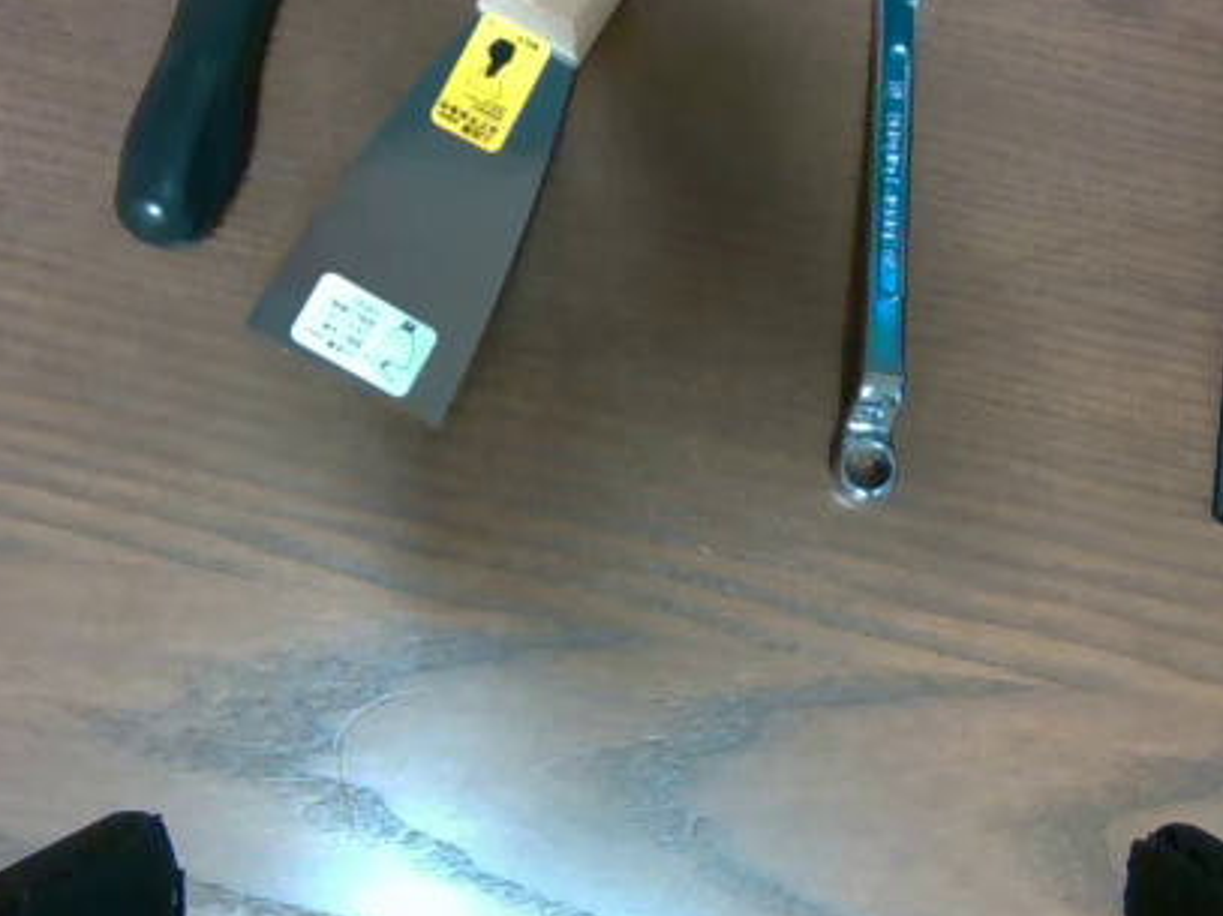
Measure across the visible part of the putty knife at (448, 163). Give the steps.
Physical size ~ 4.0 cm
Endpoints: (382, 128), (533, 209)
Apparent size = sqrt((533 - 382)**2 + (209 - 128)**2) = 171 px
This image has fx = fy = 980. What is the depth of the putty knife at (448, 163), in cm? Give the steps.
Depth = focal length * physical size / apparent size = 980 * 4.0 / 171 = 22.9 cm
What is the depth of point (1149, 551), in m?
0.254
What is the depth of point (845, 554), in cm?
24.5
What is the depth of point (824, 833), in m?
0.242
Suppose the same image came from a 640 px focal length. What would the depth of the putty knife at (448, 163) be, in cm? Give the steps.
Depth = focal length * physical size / apparent size = 640 * 4.0 / 171 = 15.0 cm
